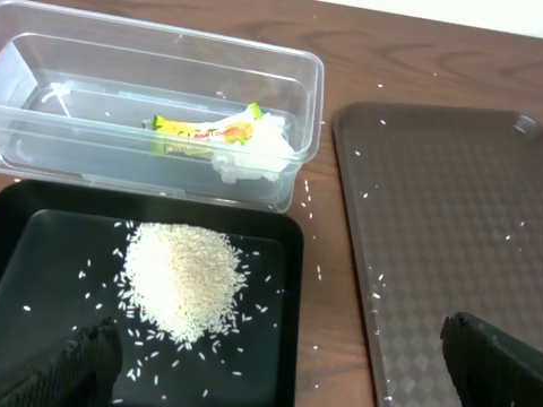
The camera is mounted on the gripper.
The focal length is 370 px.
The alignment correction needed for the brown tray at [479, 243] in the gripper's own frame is 21.9 cm to the right and 14.4 cm down.
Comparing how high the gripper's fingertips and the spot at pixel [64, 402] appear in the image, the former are higher.
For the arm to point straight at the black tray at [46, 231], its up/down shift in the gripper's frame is 10.1 cm down.
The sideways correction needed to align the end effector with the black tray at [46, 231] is 21.9 cm to the left.
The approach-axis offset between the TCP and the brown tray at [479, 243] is 27.2 cm.
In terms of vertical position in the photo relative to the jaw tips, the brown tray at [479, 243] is further up.
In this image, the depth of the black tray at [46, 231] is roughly 34.3 cm.
